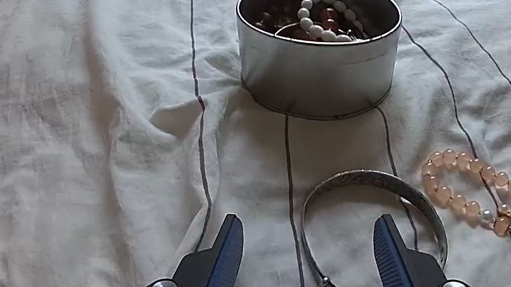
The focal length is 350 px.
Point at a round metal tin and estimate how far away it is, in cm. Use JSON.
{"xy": [319, 74], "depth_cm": 17.2}
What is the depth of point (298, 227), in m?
0.146
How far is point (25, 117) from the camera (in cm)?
15.3
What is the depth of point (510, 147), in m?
0.188
